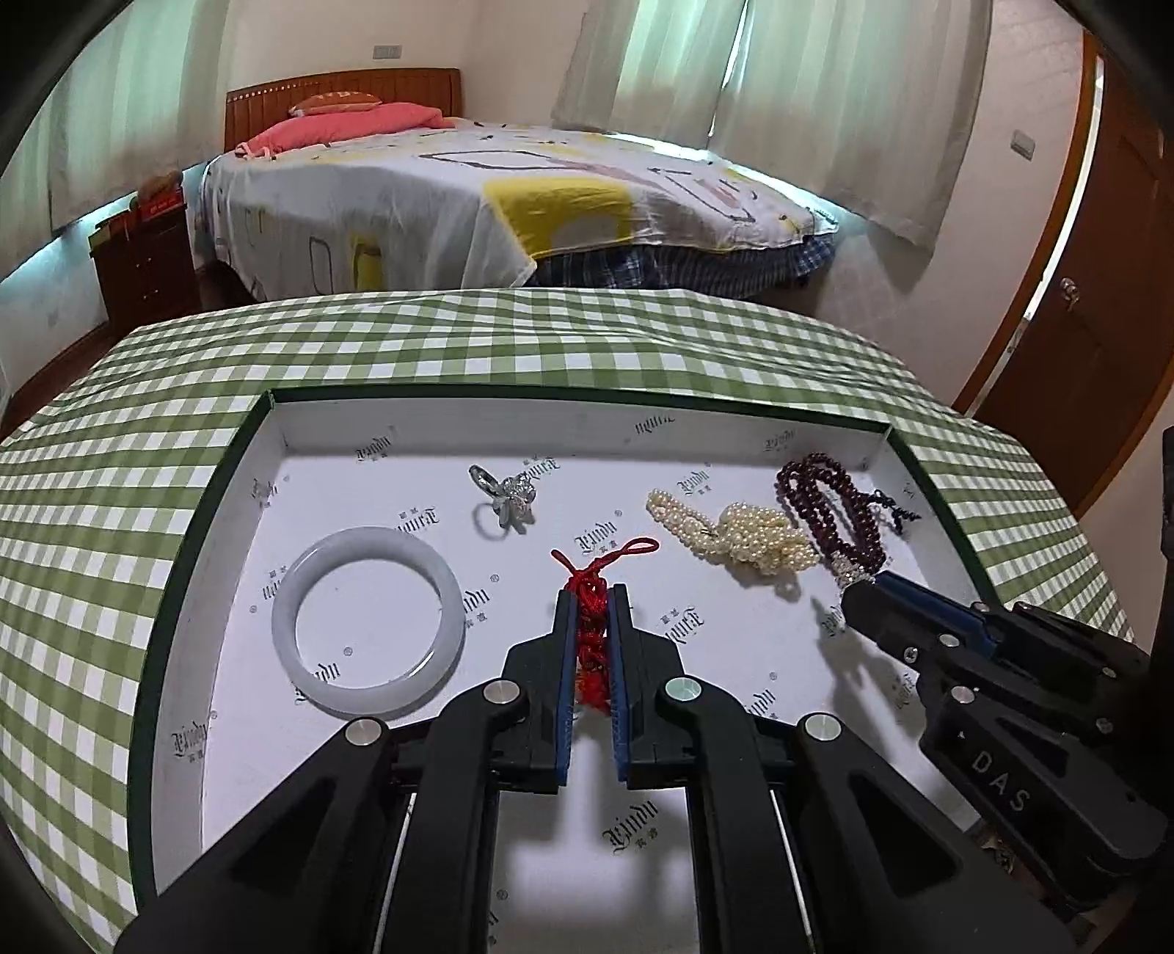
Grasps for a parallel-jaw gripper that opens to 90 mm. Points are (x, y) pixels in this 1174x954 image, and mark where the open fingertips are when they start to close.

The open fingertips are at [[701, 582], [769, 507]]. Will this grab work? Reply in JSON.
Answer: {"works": true}

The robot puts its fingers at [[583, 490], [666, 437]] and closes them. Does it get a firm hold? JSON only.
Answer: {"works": false, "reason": "misses"}

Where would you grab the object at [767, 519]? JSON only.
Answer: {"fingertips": [[715, 575], [742, 500]]}

